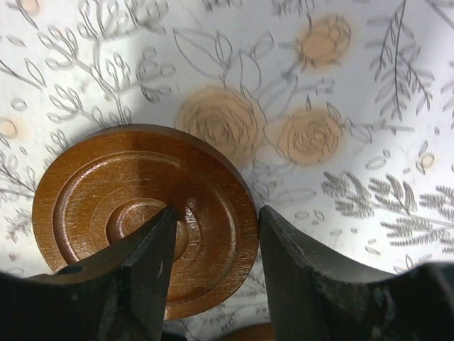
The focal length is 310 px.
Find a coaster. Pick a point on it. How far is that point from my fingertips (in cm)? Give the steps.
Where the fingertips would meet: pixel (216, 211), depth ≈ 14.9 cm
Coaster: pixel (92, 192), depth ≈ 14.3 cm
Forward = object depth - fingertip depth = 14.3 - 14.9 = -0.6 cm
Right of the fingertips ≈ -5.8 cm
Down from the fingertips ≈ -1.0 cm
Distance = sqrt(forward^2 + right^2 + down^2) = sqrt((-0.6)^2 + (-5.8)^2 + (-1.0)^2) = 5.9 cm
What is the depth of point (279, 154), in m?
0.141
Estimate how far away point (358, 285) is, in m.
0.042
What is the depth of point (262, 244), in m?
0.133
